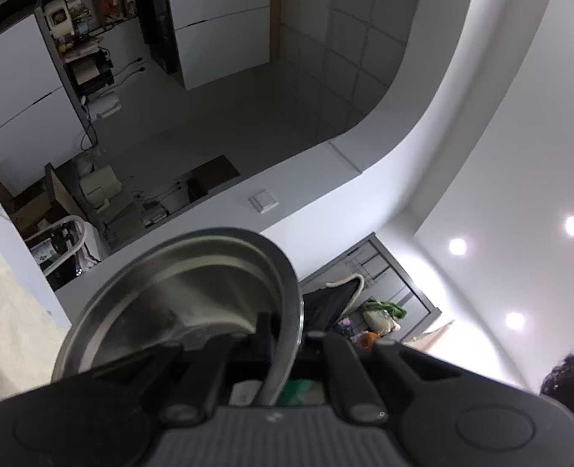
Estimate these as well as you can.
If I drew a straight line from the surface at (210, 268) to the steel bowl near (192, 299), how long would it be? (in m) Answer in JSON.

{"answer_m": 0.023}

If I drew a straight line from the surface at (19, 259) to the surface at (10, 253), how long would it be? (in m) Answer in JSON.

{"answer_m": 0.025}

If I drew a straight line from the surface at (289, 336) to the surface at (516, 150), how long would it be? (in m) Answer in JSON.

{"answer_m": 2.138}

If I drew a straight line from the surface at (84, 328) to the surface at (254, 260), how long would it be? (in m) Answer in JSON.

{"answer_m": 0.110}

